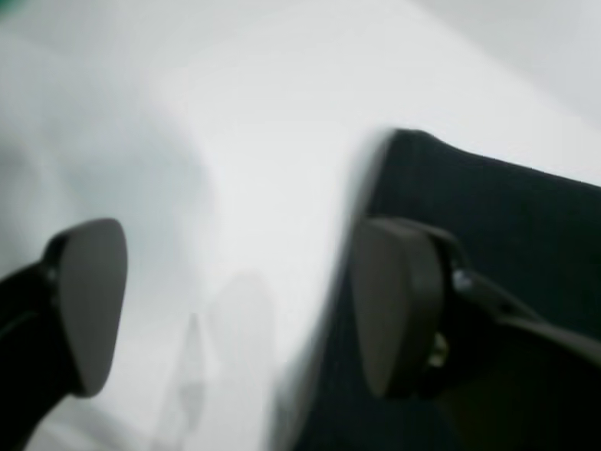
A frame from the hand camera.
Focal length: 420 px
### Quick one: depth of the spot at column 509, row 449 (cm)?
6.8

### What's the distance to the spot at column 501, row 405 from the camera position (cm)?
7.0

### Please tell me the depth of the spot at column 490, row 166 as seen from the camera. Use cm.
22.0

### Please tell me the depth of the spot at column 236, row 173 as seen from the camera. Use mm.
215

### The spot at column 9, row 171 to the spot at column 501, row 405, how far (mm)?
239

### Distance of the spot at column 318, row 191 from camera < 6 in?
No.

